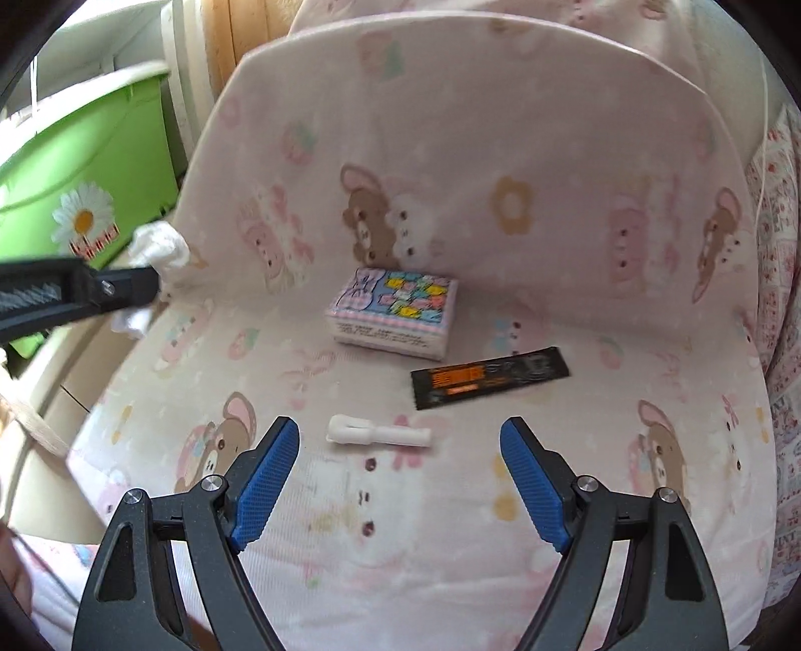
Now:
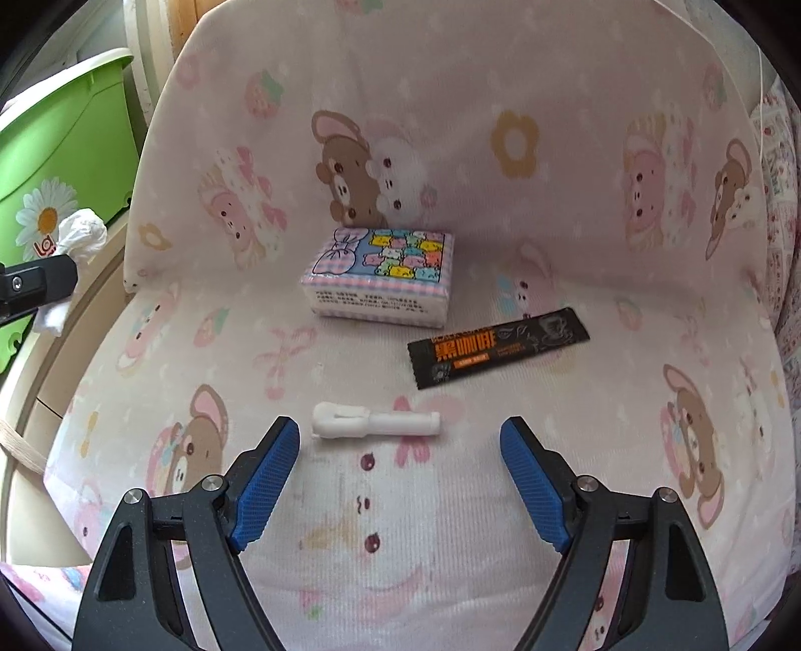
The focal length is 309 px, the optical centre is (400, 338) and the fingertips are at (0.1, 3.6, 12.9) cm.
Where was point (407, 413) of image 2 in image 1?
[405, 428]
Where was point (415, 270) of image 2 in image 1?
[421, 311]
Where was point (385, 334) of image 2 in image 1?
[392, 362]
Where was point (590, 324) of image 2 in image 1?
[572, 362]
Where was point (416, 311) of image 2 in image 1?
[420, 346]
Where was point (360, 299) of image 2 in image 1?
[374, 332]
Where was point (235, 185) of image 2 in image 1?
[270, 219]
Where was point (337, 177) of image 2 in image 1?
[360, 223]
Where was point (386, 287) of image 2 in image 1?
[396, 324]
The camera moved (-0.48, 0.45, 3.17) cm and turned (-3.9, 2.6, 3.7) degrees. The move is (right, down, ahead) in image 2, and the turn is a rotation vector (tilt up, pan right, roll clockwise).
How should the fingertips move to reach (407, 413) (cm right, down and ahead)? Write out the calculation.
In image 1: (405, 428)
Lens distortion: small
With the camera's turn undone = (405, 428) rotated by (3.9, -2.6, -3.7) degrees = (396, 406)
Disparity in x = 396 - 407 = -11 px
Pixels from centre = 396 - 400 = -4 px
Depth = (focal length * move right - pixels from centre * move ahead) / disparity = (309 * (-0.48) - (-4) * 3.17) / (-11) = (-148.32 - (-12.68)) / (-11) = -135.64 / (-11) = 12.3 cm
Right of the camera = (x - centre x) * depth / focal length = (407 - 400) * 12.3 / 309 = 0.3 cm
Down from the camera = (y - centre y) * depth / focal length = (413 - 338) * 12.3 / 309 = 3.0 cm
From the fingertips = (right, down, depth) - fingertips = (0.3, 3.0, 12.3) - (0.1, 3.6, 12.9) = (0.2, -0.6, -0.6) cm
Between the fingers? yes
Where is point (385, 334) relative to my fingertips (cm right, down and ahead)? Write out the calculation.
In image 1: (392, 362)
Lens distortion: small
With the camera's turn undone = (392, 362) rotated by (3.9, -2.6, -3.7) degrees = (379, 342)
Disparity in y = 342 - 334 = 8 px, too small to triangulate
Depth by eye: about 15.8 cm
Right of the camera = (x - centre x) * depth / focal length = (385 - 400) * 15.8 / 309 = -0.8 cm
Down from the camera = (y - centre y) * depth / focal length = (334 - 338) * 15.8 / 309 = -0.2 cm
From the fingertips = (right, down, depth) - fingertips = (-0.8, -0.2, 15.8) - (0.1, 3.6, 12.9) = (-0.9, -3.8, 2.9) cm
Between the fingers? no
